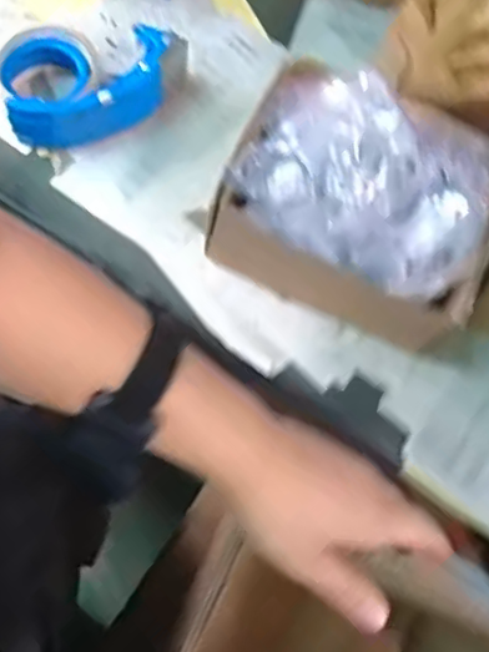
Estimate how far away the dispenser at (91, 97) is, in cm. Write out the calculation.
Endpoints: (0, 76), (185, 71)
Actual size ≈ 16.0 cm
Size in pixels = √((185 - 0)² + (76 - 71)²) = 185 px
Focal length ≈ 720 px
Distance = focal length × actual size / size in pixels = 720 × 16.0 / 185 = 62.3 cm
